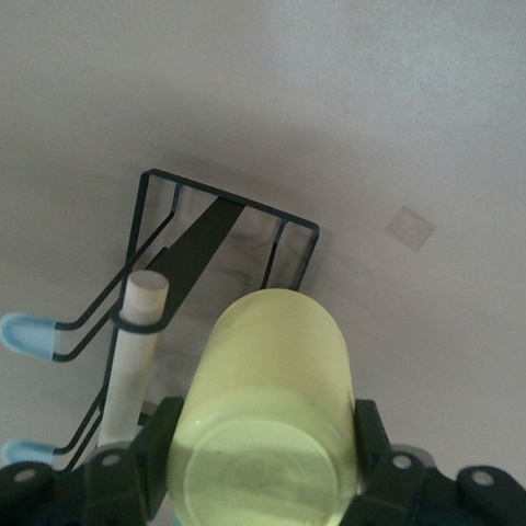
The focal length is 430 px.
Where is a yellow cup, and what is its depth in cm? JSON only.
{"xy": [261, 455], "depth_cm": 11.3}
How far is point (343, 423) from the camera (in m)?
0.121
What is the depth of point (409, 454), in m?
0.117
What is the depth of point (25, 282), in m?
0.341
